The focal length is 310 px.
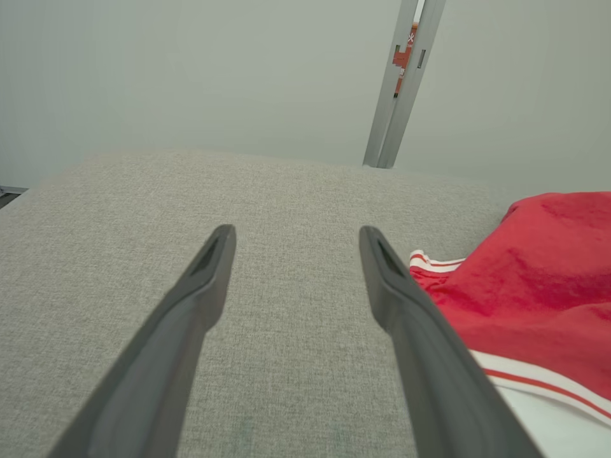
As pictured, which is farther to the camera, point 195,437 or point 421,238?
point 421,238

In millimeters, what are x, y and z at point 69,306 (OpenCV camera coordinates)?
(-158, 52, 196)

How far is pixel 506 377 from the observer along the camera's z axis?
0.191 meters

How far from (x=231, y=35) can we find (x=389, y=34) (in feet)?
1.014

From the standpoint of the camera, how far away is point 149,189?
31.8 cm

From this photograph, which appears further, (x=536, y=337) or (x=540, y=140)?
(x=540, y=140)

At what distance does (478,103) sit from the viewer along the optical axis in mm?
678

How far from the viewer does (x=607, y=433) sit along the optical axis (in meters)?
0.175

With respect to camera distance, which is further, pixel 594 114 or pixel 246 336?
pixel 594 114

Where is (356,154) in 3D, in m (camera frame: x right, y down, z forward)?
(0.121, -0.178, 0.744)

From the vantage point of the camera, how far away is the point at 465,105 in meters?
0.680

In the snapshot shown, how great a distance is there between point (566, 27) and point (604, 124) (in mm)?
263

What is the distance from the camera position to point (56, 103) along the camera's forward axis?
0.645m

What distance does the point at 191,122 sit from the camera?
0.684m

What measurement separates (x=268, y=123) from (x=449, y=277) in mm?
567

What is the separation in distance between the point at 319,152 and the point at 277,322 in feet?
1.923

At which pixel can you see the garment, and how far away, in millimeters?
[581,273], 230 millimeters

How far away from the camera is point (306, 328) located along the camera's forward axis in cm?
20.5
